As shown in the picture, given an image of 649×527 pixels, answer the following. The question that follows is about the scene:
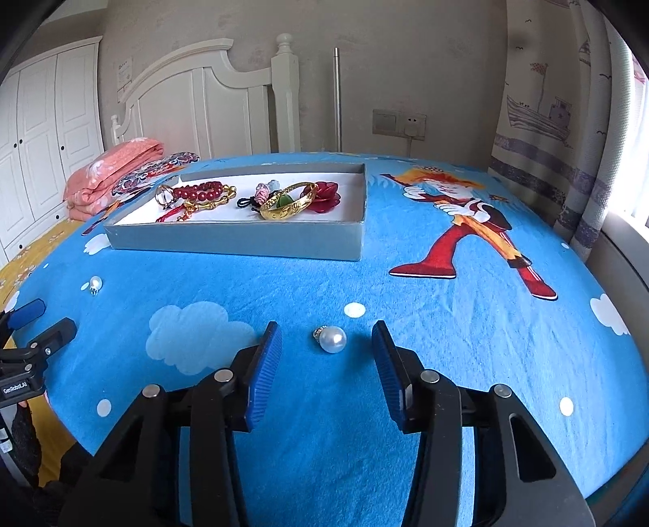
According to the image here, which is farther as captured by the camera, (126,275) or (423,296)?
(126,275)

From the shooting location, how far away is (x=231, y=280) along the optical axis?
174 mm

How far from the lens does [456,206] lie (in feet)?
0.901

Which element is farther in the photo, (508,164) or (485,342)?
(508,164)

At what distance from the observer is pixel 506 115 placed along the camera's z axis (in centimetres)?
37.7

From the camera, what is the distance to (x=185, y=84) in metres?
0.790

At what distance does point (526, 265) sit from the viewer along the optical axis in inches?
7.00

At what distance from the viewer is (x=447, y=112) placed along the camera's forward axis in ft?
2.015

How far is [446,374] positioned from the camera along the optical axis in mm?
109

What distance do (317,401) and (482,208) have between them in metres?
0.306

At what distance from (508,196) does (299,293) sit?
400 millimetres

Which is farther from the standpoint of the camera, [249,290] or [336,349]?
[249,290]

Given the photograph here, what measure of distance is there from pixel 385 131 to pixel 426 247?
0.695m

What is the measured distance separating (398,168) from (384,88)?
0.472 m

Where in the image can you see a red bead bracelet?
[201,191]

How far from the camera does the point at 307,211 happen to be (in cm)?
25.1

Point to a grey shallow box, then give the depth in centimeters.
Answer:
(243,243), 19.1 centimeters

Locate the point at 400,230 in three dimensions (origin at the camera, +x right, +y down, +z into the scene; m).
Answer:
(0.070, -0.035, 0.226)

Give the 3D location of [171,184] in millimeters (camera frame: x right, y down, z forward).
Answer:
(-242, -131, 322)
